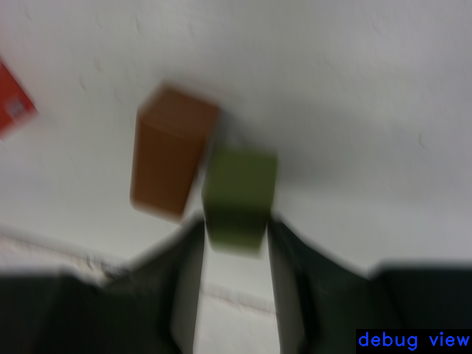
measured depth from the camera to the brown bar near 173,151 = 0.126 meters
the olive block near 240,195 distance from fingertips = 0.032 meters
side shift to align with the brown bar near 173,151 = Left 0.028 meters
